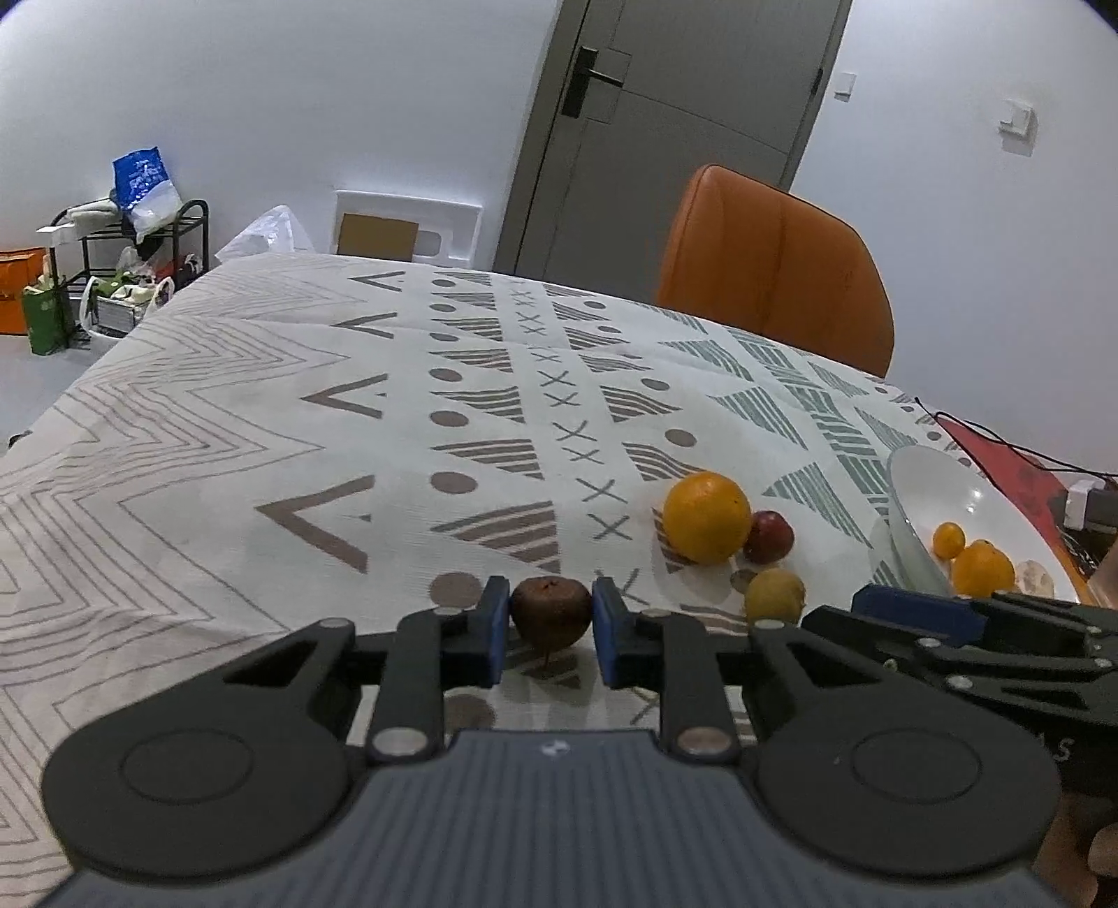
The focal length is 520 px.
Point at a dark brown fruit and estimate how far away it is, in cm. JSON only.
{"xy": [549, 610], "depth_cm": 13.8}
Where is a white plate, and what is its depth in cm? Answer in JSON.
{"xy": [933, 489], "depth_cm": 29.7}
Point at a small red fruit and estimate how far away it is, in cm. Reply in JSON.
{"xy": [770, 540], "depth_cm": 21.8}
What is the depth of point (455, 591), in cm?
17.6
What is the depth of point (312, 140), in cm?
124.1
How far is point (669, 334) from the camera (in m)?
0.42
